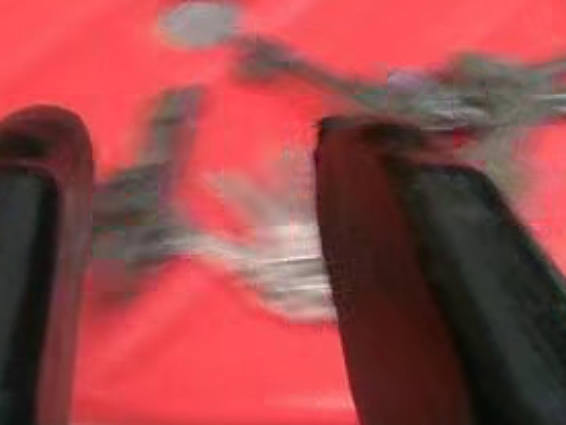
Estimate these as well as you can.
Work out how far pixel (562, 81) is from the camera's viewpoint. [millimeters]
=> 256
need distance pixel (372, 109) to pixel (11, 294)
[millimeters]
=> 196
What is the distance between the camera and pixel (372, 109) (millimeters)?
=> 248
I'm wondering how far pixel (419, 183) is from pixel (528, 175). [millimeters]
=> 173
